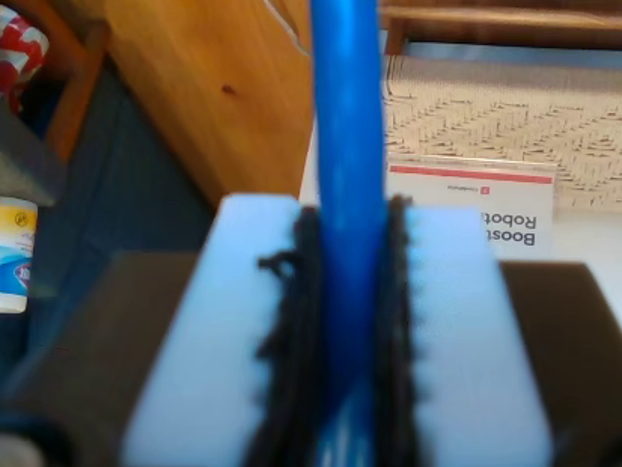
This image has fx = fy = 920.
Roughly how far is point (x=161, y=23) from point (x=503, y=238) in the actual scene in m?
About 0.94 m apart.
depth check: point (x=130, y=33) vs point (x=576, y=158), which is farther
point (x=130, y=33)
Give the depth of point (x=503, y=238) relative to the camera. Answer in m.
I'd say 1.59 m.
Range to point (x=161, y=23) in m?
Maybe 2.05 m.
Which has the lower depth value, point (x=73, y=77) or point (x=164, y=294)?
It's point (x=164, y=294).
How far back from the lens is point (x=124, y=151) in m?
Point (x=124, y=151) sits about 2.36 m away.
